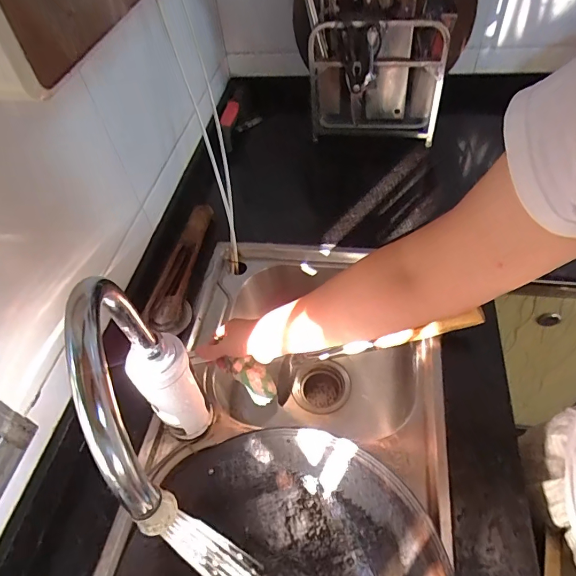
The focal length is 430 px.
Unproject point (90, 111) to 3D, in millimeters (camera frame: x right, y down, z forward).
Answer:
(-346, -308, 752)

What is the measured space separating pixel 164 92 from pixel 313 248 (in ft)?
1.302

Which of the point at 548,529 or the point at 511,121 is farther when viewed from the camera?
the point at 548,529

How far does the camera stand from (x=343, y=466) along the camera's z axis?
547mm

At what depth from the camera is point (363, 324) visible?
47.7 cm

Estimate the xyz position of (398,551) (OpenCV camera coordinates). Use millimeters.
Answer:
(126, 299, 489)

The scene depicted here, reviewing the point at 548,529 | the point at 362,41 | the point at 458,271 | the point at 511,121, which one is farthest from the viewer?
the point at 362,41

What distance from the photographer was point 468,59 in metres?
0.944

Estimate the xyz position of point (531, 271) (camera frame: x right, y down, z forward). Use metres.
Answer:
(0.197, -0.013, 0.348)

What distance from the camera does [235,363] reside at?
58.5 centimetres

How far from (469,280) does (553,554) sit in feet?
1.210

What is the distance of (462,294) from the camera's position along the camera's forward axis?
1.288 ft

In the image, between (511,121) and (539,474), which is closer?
(511,121)

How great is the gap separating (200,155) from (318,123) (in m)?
0.257

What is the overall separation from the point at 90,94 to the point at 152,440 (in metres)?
0.550

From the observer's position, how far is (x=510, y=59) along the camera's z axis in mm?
942

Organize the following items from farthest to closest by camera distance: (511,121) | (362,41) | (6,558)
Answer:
(362,41) → (6,558) → (511,121)

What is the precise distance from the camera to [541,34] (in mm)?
898

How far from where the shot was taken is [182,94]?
0.835 meters

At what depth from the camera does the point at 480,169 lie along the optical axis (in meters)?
1.159

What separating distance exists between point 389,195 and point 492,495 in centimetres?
53.2

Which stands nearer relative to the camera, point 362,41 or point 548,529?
point 548,529

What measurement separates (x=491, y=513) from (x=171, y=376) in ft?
1.302
